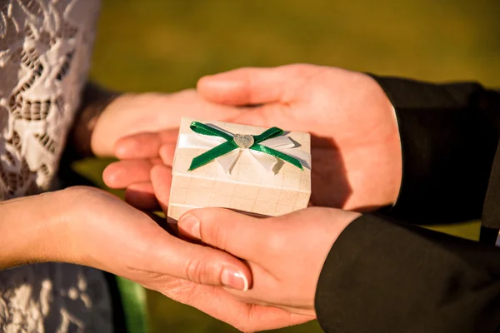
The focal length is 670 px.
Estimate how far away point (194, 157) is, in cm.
39.2
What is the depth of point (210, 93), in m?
0.48
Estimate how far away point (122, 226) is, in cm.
37.5
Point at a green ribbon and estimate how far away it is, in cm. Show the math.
Location: (234, 146)
Endpoints: (189, 126), (299, 161)
Apparent size = √((299 − 189)² + (161 − 126)²) = 115 px
Physical size ≈ 6.9 cm
Depth = focal length × physical size / apparent size = 670 × 6.9 / 115 = 40.2 cm
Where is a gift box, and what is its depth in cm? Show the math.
Location: (239, 169)
Endpoints: (172, 167), (309, 171)
Apparent size = √((309 − 172)² + (171 − 167)²) = 137 px
Physical size ≈ 8.1 cm
Depth = focal length × physical size / apparent size = 670 × 8.1 / 137 = 39.6 cm
